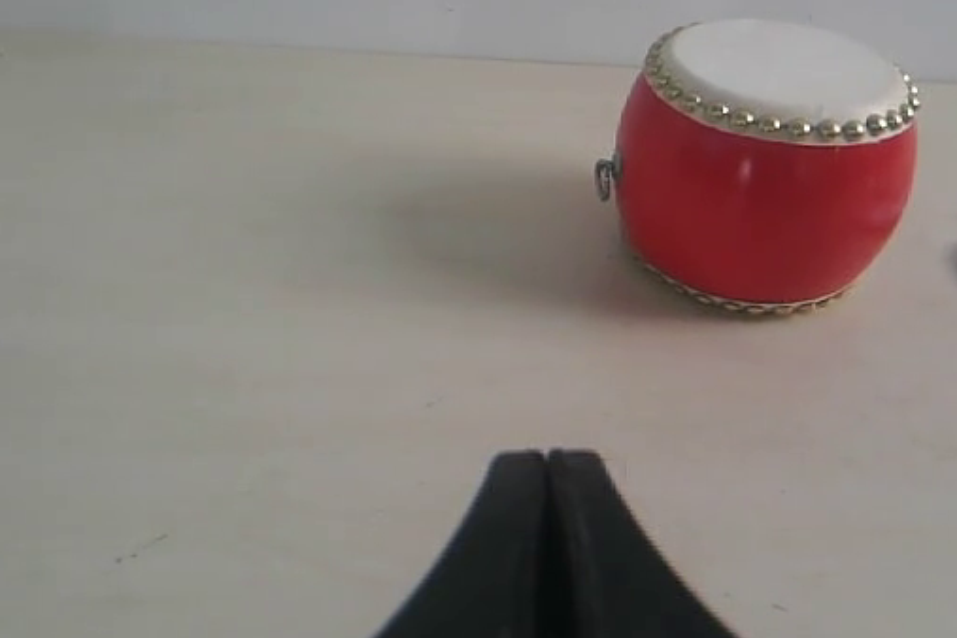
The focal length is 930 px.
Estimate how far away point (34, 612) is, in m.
0.290
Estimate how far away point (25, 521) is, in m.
0.317
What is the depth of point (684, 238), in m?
0.416
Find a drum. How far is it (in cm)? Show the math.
Location: (767, 172)
Edges: (626, 103), (896, 224)
Apparent size = √((896 - 626)² + (224 - 103)²) = 296 px
Physical size ≈ 13.4 cm
Distance from the camera = focal length · physical size / apparent size = 930 · 13.4 / 296 = 42.1 cm
